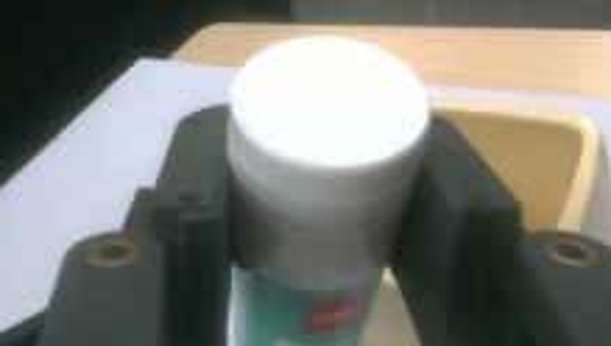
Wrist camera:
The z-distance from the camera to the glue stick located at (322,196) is 79 millimeters.
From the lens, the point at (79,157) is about 509 millimeters away.
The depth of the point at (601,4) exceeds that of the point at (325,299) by 1426 millimeters.
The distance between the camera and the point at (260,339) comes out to 110 millimeters.
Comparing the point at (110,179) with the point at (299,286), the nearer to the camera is the point at (299,286).
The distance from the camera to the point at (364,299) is 99 millimeters.
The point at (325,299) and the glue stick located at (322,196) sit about 22 millimeters from each other.
